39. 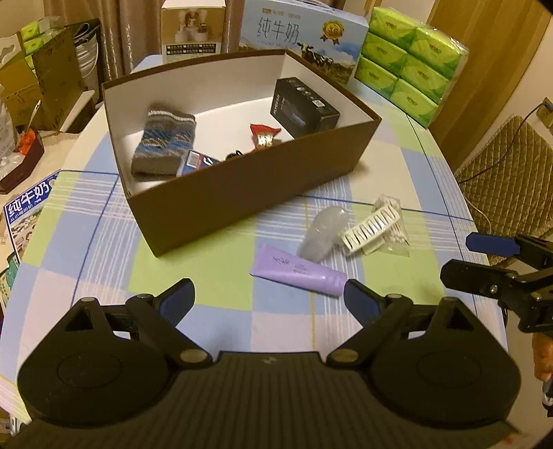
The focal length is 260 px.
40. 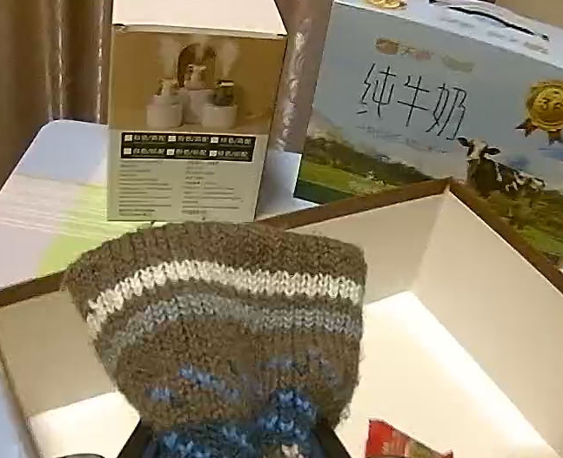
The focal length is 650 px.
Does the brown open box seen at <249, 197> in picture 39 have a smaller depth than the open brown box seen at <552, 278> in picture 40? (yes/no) Yes.
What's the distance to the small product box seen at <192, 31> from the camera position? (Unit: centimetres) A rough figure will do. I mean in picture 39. 41 centimetres.
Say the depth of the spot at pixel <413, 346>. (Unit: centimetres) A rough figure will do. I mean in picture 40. 49 centimetres.
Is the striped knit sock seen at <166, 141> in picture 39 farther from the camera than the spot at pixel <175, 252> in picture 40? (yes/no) Yes.
